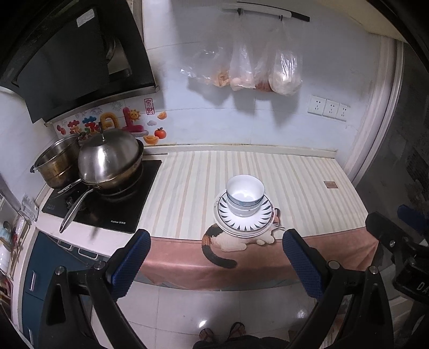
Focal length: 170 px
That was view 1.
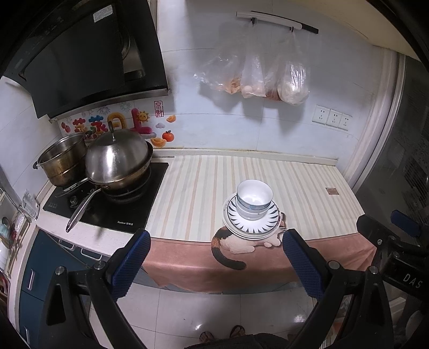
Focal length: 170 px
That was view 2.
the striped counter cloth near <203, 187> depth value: 66.3 cm
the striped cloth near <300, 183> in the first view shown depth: 65.3 cm
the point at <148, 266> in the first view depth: 42.4 cm
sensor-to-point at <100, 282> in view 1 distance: 5.1 cm
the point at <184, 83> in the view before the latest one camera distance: 57.9 cm
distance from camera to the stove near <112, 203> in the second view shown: 57.2 cm
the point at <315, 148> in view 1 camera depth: 77.0 cm
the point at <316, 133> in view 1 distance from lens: 70.6 cm
